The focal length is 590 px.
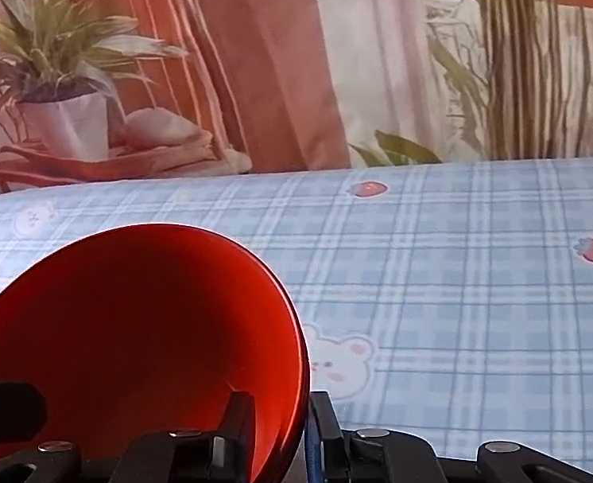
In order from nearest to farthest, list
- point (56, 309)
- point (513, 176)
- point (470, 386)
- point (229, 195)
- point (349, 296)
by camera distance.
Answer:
point (56, 309)
point (470, 386)
point (349, 296)
point (513, 176)
point (229, 195)

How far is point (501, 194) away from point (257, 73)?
27.0cm

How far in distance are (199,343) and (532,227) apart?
260 mm

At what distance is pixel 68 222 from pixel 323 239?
25.2 cm

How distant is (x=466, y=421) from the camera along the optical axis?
0.28 meters

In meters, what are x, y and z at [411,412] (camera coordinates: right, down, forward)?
(0.058, 0.086, 0.288)

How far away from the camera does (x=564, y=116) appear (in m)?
0.48

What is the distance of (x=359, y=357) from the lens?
0.33 meters

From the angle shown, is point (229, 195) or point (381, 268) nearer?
point (381, 268)

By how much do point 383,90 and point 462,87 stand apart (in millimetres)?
73

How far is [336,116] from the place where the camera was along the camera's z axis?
0.56 meters

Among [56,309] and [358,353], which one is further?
[358,353]

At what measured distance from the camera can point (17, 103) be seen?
0.67 meters

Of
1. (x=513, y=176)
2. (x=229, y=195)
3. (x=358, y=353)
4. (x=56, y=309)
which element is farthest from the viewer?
(x=229, y=195)

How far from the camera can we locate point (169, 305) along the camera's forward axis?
0.675 ft

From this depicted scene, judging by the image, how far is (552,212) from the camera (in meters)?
0.38

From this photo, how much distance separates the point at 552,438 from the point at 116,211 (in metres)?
0.41

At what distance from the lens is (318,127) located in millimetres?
580

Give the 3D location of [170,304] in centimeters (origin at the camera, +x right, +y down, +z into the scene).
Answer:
(-4.4, 2.2, 20.6)

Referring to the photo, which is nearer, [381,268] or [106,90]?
[381,268]

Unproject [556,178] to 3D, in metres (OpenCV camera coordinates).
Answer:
(0.194, -0.048, 0.414)

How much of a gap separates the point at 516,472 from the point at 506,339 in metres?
0.24

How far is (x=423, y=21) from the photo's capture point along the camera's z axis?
47.1 centimetres
